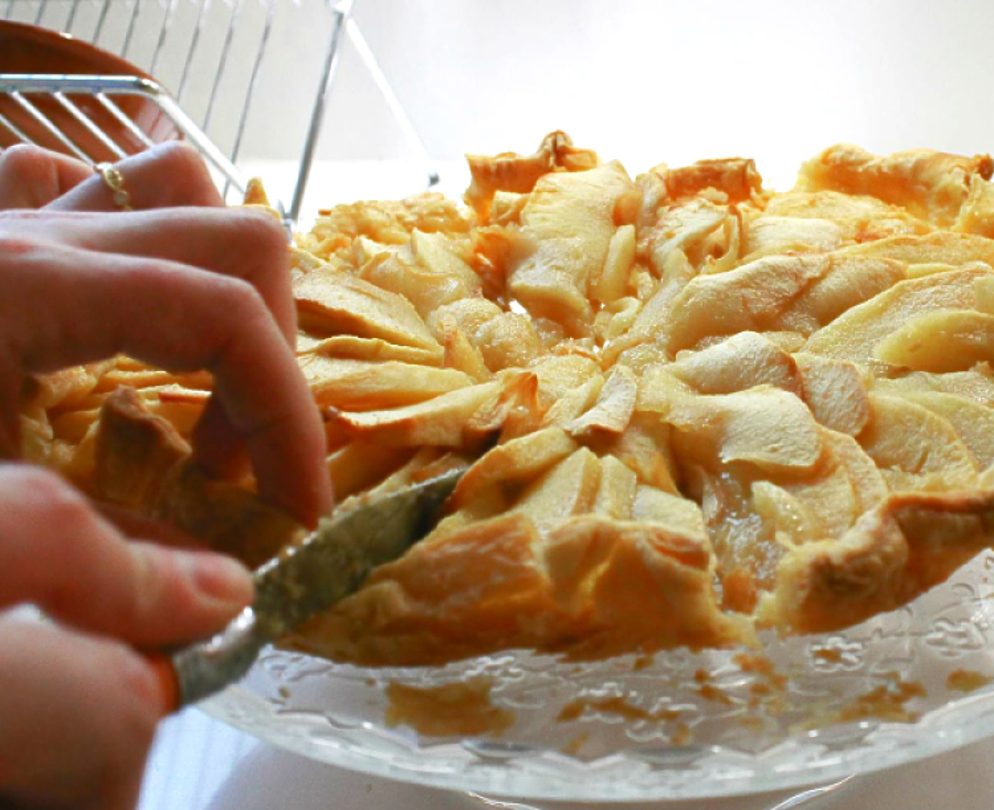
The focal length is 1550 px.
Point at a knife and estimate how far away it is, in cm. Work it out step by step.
Pixel: (305, 586)
Edges: (167, 692), (459, 469)
Size in the image = sqrt((459 - 167)^2 + (692 - 469)^2) = 367 px
Physical size: about 9.5 cm
Distance = focal length * physical size / size in the image = 1550 * 9.5 / 367 = 40.1 cm
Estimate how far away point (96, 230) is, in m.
0.433
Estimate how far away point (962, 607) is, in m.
0.453
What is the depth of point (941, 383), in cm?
52.4
